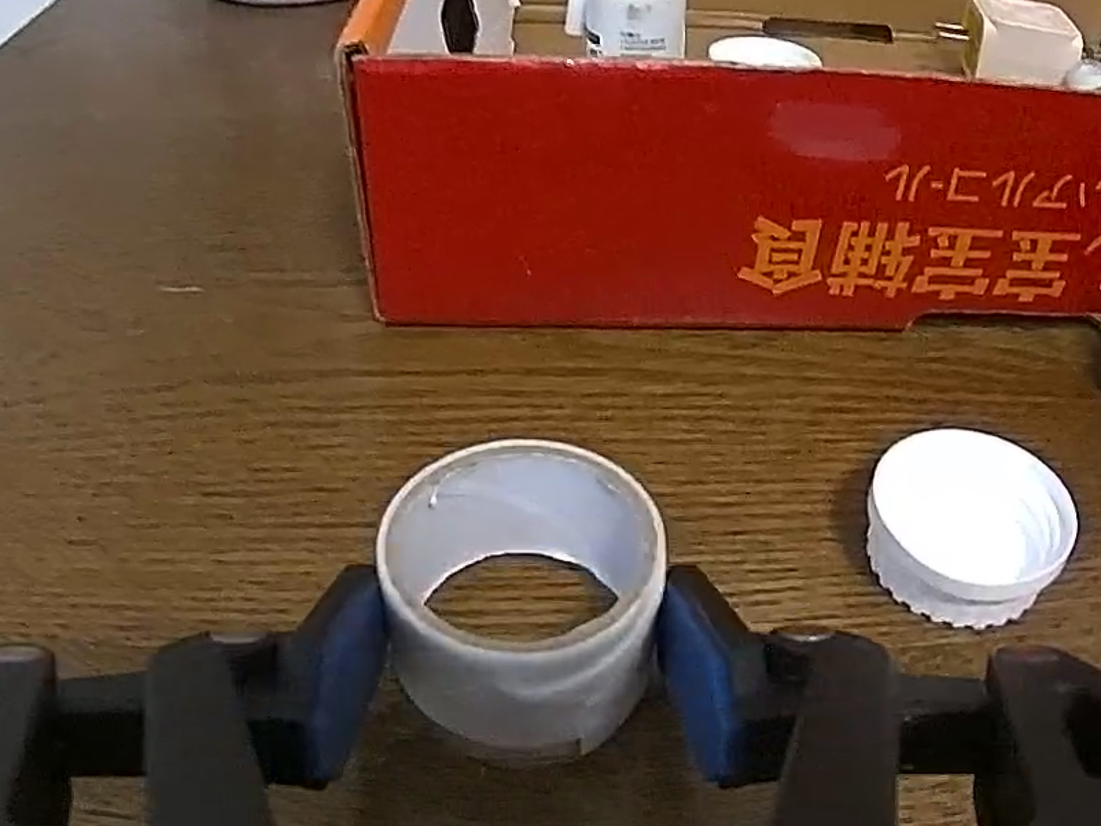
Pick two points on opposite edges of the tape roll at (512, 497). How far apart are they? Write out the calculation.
Actual size ≈ 5.0 cm
Edge pixels: (490, 750), (539, 441)
Apparent size = sqrt((539 - 490)^2 + (750 - 441)^2) = 313 px
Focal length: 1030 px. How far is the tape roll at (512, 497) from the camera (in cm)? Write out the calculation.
Depth = focal length * actual size / apparent size = 1030 * 5.0 / 313 = 16.5 cm
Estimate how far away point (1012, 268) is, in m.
0.232
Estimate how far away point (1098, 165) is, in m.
0.212
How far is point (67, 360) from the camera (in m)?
0.243
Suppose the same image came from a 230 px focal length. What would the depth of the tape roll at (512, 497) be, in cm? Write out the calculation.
Depth = focal length * actual size / apparent size = 230 * 5.0 / 313 = 3.7 cm
